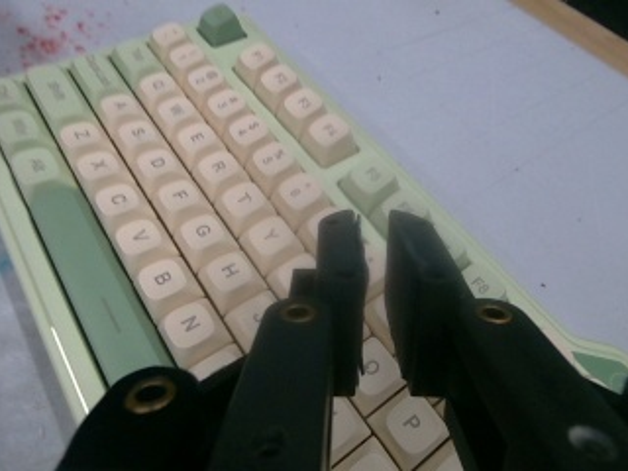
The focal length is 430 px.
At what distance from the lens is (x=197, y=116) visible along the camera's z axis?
0.183 metres

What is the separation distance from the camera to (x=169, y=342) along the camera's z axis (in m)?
0.130

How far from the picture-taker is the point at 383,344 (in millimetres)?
121

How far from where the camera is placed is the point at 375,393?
12.4 centimetres

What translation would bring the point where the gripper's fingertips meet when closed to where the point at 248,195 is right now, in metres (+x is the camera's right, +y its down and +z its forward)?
(-0.039, -0.021, 0.048)

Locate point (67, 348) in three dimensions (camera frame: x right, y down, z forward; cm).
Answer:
(-7.5, 3.5, 13.4)

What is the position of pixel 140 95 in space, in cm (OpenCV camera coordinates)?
(-7.6, -6.2, 19.1)

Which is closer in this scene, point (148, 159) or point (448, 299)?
point (448, 299)

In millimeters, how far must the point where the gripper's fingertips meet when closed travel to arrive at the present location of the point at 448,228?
52

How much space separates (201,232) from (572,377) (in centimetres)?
12.2

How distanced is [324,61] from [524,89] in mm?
133

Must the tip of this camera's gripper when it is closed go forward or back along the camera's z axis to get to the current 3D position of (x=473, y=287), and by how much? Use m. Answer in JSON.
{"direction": "forward", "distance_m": 0.024}

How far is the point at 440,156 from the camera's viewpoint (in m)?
0.229

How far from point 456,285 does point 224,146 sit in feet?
0.422

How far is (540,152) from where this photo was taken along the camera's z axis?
23.9 cm

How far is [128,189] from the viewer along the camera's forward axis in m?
0.159

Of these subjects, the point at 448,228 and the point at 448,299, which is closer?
the point at 448,299

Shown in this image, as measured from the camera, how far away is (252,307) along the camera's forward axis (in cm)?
13.6

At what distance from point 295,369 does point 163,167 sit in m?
0.127

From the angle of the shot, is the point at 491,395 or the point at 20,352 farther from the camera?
the point at 20,352

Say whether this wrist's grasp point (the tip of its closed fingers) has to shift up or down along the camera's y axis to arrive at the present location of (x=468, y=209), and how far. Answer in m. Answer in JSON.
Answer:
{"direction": "up", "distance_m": 0.020}

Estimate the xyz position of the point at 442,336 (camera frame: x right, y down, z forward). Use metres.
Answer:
(0.024, 0.019, 0.078)

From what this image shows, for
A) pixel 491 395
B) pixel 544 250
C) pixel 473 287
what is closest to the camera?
pixel 491 395

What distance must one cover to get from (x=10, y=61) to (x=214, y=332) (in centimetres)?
21.0

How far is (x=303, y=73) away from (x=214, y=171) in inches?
2.74

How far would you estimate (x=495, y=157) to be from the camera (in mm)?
232

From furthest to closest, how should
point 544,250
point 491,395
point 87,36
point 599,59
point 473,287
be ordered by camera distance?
point 599,59
point 87,36
point 544,250
point 473,287
point 491,395
